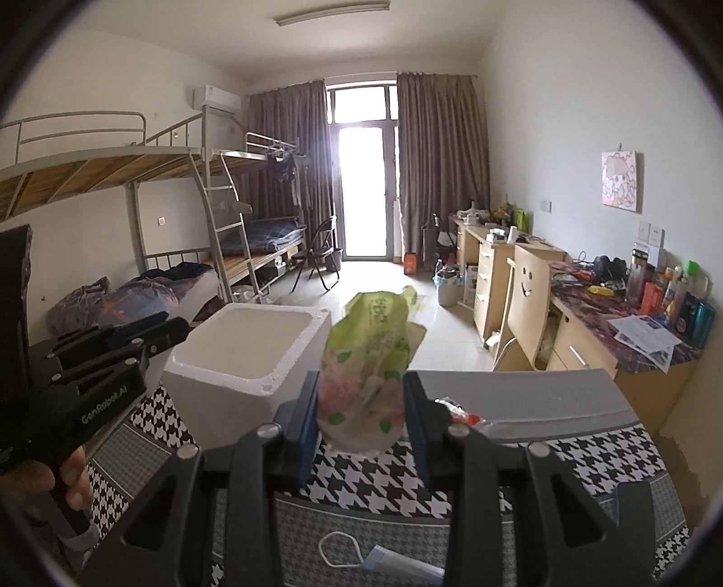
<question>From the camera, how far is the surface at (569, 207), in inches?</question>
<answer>55.3</answer>
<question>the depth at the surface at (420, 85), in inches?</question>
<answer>110.5</answer>
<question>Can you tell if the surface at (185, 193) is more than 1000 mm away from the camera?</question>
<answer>Yes.</answer>
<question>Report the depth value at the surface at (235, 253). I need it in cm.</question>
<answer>281.8</answer>
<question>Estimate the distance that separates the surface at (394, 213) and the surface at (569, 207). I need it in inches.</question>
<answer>103.1</answer>
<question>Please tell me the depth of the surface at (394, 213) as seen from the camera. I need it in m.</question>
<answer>3.754</answer>
